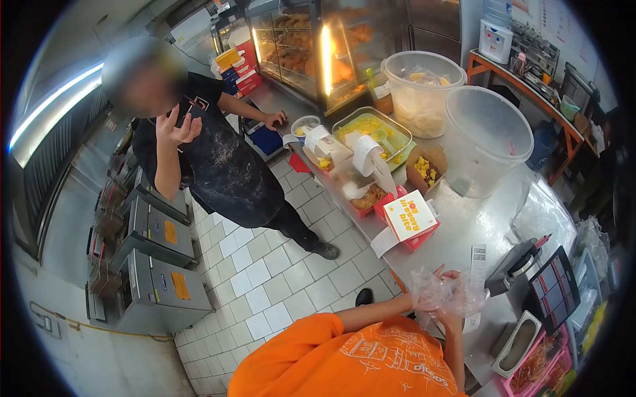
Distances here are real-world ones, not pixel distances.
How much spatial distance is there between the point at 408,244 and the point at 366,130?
1.585ft

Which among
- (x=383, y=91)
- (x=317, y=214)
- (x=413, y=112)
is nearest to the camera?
(x=413, y=112)

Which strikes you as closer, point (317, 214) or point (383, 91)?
point (383, 91)

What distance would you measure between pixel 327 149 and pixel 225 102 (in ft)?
2.00

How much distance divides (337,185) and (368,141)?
0.691 ft

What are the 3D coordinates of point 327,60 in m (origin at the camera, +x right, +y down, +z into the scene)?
(0.027, -0.531, 0.653)

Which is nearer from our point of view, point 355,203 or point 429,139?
point 355,203

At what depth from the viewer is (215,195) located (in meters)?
0.85

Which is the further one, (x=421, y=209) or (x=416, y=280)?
(x=421, y=209)

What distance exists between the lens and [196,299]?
114.9cm

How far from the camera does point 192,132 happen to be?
1.129 ft

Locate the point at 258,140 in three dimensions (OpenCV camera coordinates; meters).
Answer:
(-0.558, -0.529, 1.753)

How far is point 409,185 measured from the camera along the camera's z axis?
633 millimetres

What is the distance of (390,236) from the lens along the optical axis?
0.53 metres

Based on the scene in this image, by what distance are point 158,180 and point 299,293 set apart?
1186mm

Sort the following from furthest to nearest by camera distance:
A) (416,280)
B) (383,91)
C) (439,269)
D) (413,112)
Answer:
1. (383,91)
2. (413,112)
3. (439,269)
4. (416,280)

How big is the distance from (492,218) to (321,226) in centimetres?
121.4

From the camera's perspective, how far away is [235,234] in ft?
5.66

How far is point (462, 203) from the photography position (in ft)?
1.78

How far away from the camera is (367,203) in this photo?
597 mm

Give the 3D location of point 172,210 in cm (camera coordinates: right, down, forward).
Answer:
(-142.8, 11.9, 158.5)

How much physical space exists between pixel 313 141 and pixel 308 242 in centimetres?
84.7

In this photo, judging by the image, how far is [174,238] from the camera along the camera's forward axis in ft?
4.43
